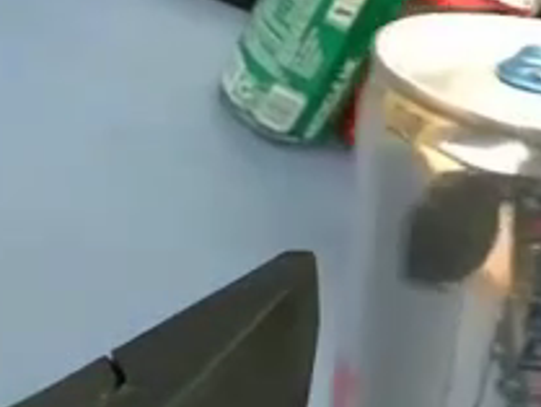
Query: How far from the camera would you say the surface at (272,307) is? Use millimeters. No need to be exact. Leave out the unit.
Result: 91
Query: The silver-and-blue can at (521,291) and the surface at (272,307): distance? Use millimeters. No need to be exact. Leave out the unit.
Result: 30
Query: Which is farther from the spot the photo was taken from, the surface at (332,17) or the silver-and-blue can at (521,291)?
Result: surface at (332,17)
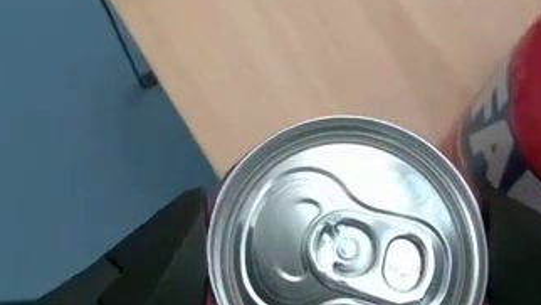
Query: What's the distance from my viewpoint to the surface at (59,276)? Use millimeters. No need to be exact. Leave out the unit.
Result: 352
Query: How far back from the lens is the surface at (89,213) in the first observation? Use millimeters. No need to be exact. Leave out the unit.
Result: 380
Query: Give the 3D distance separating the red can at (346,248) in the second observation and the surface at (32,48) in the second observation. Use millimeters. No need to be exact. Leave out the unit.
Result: 366
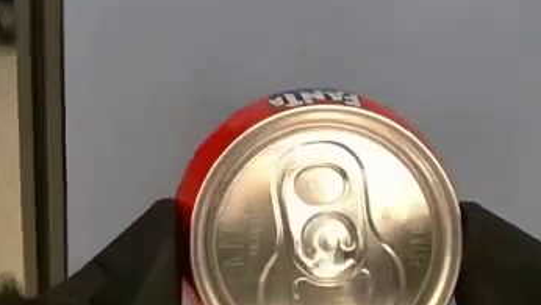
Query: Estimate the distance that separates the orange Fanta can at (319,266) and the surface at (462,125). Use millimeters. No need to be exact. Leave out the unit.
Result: 105
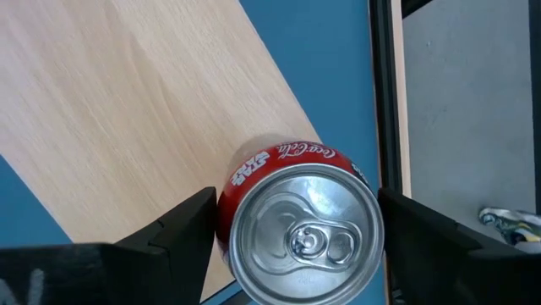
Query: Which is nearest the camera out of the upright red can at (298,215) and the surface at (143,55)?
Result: upright red can at (298,215)
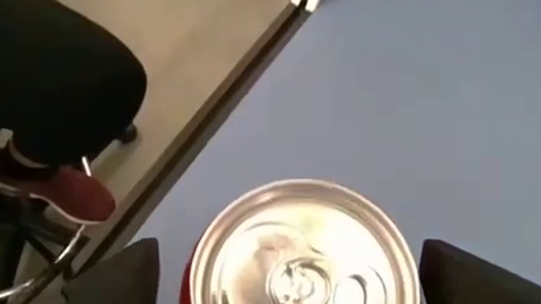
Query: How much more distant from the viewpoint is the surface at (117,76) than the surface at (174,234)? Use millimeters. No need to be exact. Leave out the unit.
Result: 315
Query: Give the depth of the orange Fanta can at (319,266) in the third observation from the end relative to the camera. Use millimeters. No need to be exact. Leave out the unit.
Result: 95
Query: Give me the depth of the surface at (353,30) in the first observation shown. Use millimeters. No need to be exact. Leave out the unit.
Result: 397
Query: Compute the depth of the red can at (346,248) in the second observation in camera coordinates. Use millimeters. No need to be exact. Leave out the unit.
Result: 97
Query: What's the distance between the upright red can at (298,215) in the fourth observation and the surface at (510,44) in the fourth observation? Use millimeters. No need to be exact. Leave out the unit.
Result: 1668
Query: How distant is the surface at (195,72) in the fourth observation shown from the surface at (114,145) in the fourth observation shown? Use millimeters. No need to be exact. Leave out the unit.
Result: 80
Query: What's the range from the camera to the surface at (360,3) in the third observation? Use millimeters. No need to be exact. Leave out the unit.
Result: 169
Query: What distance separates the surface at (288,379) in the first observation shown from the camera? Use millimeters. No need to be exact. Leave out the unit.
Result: 96
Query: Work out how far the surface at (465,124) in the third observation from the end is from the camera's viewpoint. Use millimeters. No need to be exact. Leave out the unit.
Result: 177
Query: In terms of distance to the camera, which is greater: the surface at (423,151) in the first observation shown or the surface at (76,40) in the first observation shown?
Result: surface at (76,40) in the first observation shown
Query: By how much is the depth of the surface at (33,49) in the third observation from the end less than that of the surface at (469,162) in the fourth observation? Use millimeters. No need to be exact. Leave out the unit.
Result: 1100
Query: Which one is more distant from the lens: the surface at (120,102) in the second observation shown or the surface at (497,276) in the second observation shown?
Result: surface at (120,102) in the second observation shown
